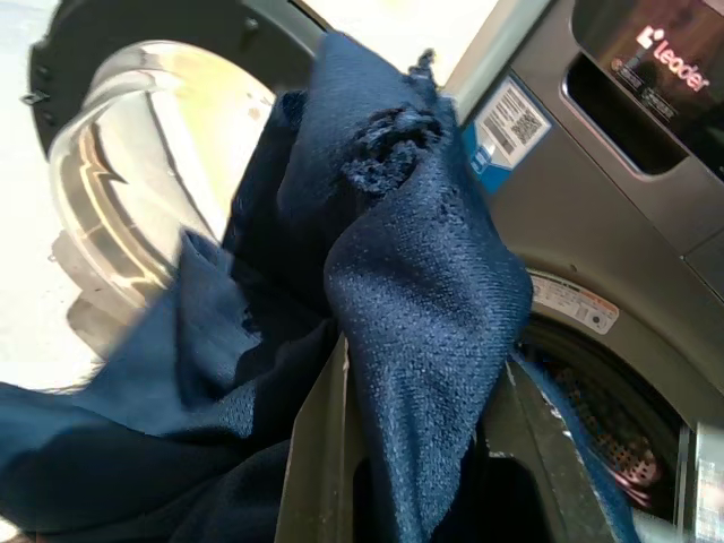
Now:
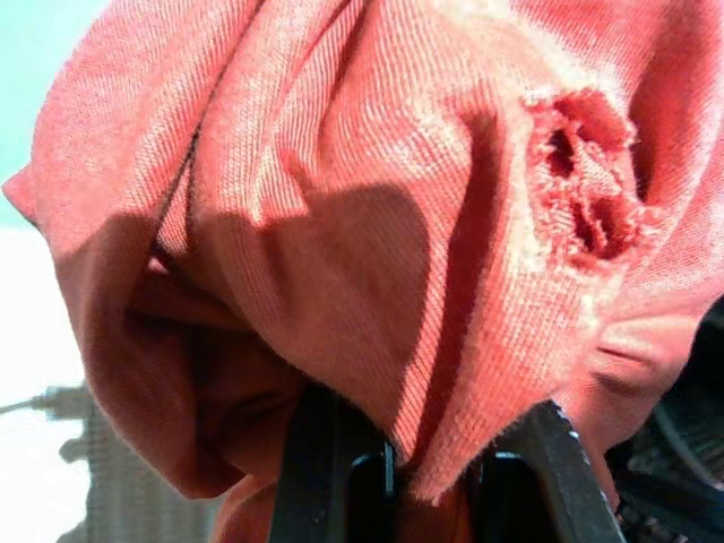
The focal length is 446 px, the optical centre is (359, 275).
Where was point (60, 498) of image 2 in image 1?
out of view
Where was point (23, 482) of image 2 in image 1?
out of view
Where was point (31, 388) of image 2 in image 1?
out of view
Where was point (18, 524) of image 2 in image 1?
out of view
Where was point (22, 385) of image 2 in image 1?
out of view
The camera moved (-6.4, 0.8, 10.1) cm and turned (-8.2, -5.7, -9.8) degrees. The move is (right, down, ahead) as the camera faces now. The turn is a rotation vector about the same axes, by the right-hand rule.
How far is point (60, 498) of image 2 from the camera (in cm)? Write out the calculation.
Same point in image 1: out of view, so can't triangulate
Estimated depth: about 24.5 cm
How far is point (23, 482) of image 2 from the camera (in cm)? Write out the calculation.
Same point in image 1: out of view, so can't triangulate
Estimated depth: about 23.8 cm
